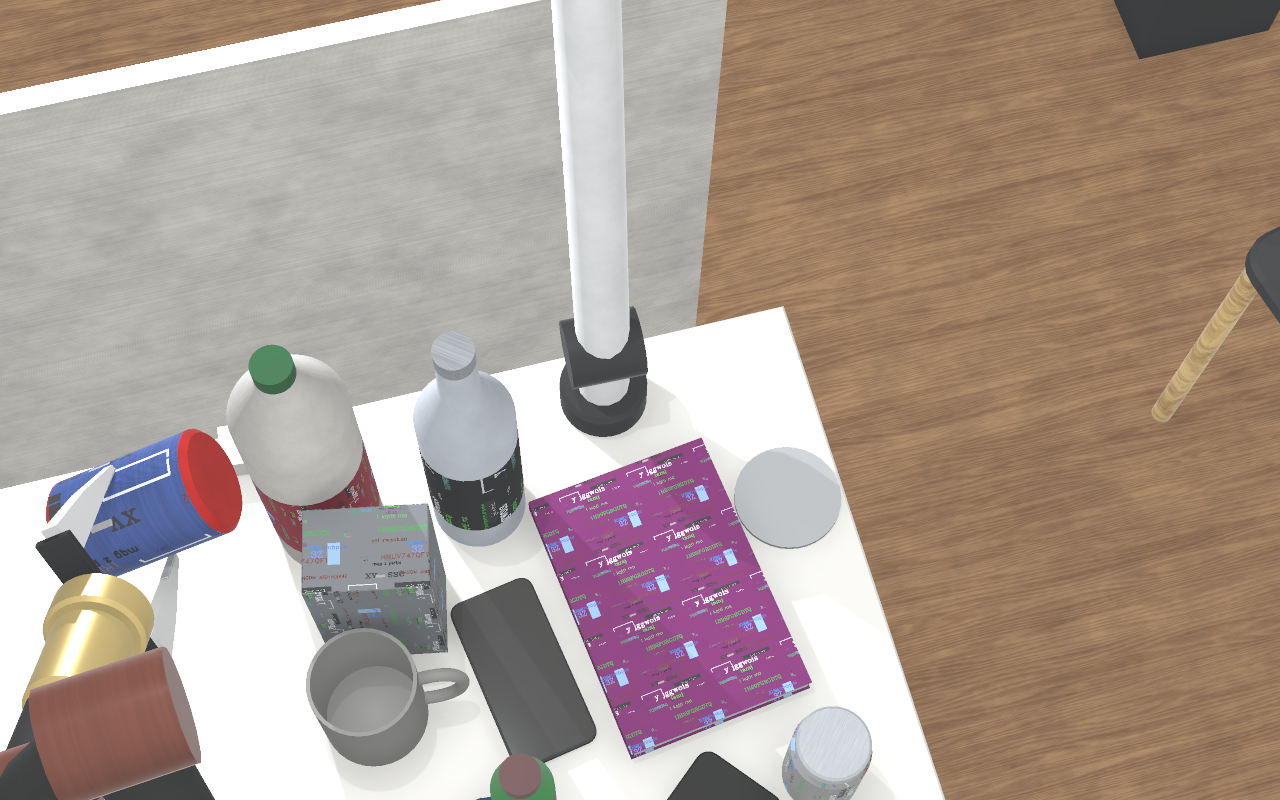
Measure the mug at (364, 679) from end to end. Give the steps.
True size ≈ 10.5 cm
Opposite edges: (325, 644), (423, 732)
Size in pixels = √((423 − 325)² + (732 − 644)²) = 132 px
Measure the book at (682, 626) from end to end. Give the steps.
True size ≈ 22.6 cm
Opposite edges: (618, 468), (722, 722)
Size in pixels = √((722 − 618)² + (722 − 468)²) = 274 px
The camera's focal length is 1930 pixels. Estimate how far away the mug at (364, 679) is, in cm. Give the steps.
Distance from the camera = focal length × true size / size in pixels = 1930 × 10.5 / 132 = 153.5 cm
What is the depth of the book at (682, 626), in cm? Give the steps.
Distance from the camera = focal length × true size / size in pixels = 1930 × 22.6 / 274 = 159.2 cm
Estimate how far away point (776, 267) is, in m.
2.746
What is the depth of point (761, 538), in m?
1.584
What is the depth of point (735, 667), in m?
1.526
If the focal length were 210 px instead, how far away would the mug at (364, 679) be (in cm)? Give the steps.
Distance from the camera = focal length × true size / size in pixels = 210 × 10.5 / 132 = 16.7 cm
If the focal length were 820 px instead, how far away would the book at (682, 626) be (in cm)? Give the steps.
Distance from the camera = focal length × true size / size in pixels = 820 × 22.6 / 274 = 67.6 cm
